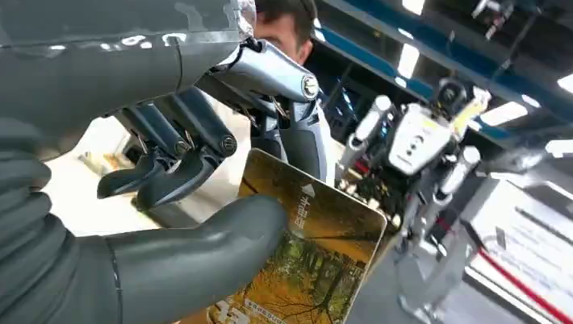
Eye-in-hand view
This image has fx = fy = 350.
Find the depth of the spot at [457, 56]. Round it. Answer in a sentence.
The camera is separated from the spot at [457, 56] by 3.4 metres.

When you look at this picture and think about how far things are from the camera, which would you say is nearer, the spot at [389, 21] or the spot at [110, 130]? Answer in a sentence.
Of the spot at [389, 21] and the spot at [110, 130], the camera is closer to the spot at [110, 130].

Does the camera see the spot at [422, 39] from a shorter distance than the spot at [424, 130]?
No

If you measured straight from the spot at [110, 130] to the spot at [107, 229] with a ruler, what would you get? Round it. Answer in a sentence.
The estimated distance from the spot at [107, 229] to the spot at [110, 130] is 0.2 metres.

